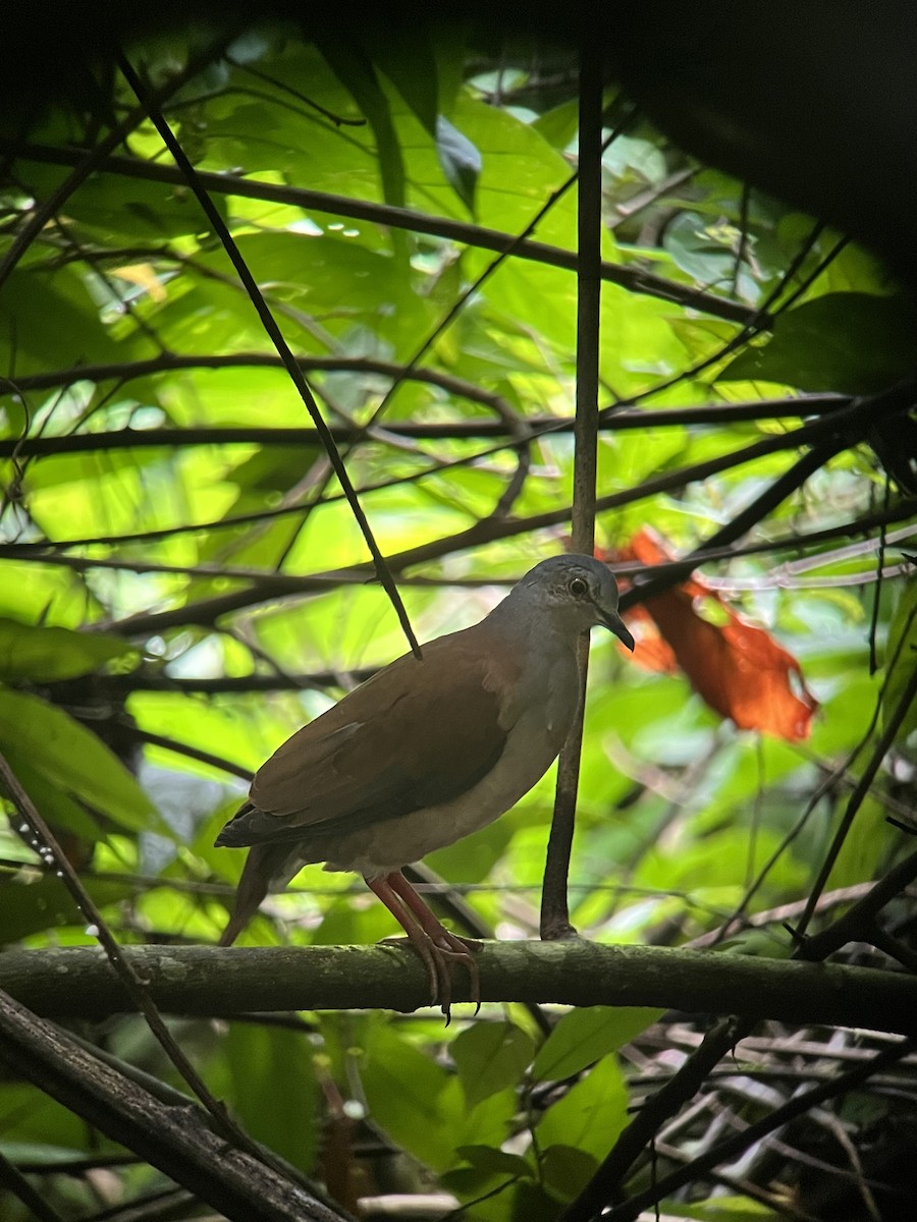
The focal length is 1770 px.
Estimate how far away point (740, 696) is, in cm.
94.6
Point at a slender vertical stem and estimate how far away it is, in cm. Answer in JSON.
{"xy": [585, 482], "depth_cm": 78.6}
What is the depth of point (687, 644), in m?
0.975
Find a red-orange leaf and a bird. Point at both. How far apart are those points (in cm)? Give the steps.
Red-orange leaf: at (719, 652), depth ≈ 96.1 cm
Bird: at (428, 756), depth ≈ 73.0 cm
Difference across the image ≈ 15.8 cm
Depth difference = 96.1 - 73.0 = 23.1 cm
Total distance = √(difference across the image² + depth difference²) = √(15.8² + 23.1²) = 28.0 cm
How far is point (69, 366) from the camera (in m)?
0.915
